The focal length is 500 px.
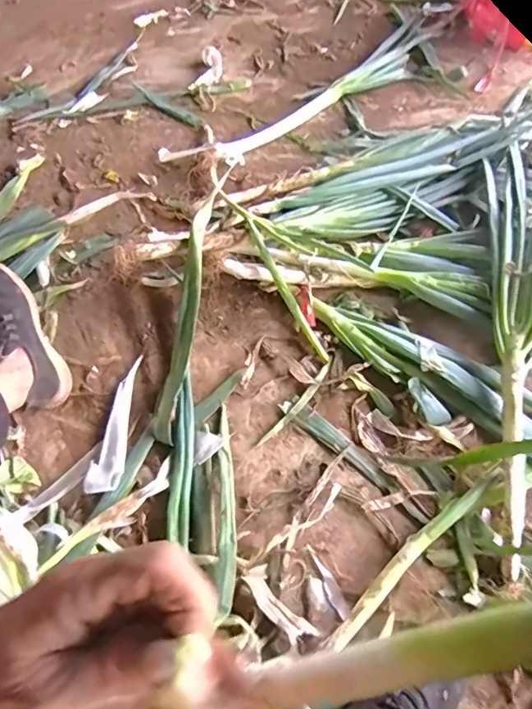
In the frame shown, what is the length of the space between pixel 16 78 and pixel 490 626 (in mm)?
1556

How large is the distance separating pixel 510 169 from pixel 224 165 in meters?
0.61

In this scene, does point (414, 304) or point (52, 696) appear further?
point (414, 304)

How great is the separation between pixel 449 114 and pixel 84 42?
1.02 meters

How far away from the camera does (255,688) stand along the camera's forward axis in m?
0.23

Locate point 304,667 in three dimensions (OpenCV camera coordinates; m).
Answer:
(0.018, 0.145, 0.230)

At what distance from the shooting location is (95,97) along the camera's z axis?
4.157 ft

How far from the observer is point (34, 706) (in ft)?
0.59

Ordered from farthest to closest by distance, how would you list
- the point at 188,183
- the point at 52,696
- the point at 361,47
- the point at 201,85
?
the point at 361,47, the point at 201,85, the point at 188,183, the point at 52,696

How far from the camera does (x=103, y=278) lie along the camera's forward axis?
962mm

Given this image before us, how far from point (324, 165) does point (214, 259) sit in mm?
394

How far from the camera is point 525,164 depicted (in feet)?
3.60

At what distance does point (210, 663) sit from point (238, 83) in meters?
1.39

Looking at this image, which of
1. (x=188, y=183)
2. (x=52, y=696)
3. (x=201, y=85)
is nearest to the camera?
(x=52, y=696)

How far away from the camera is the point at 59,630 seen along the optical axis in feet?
0.62

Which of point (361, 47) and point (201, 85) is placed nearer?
point (201, 85)

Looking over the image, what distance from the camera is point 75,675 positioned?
0.18 meters

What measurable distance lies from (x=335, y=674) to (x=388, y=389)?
2.102 feet

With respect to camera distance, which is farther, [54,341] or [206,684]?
[54,341]

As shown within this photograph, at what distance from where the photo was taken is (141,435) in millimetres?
789

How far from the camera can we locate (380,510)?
29.01 inches

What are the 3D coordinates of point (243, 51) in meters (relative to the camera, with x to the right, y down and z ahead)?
(-0.062, -0.845, 1.403)

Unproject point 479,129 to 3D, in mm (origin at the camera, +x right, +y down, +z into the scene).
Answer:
(481, -506, 1140)
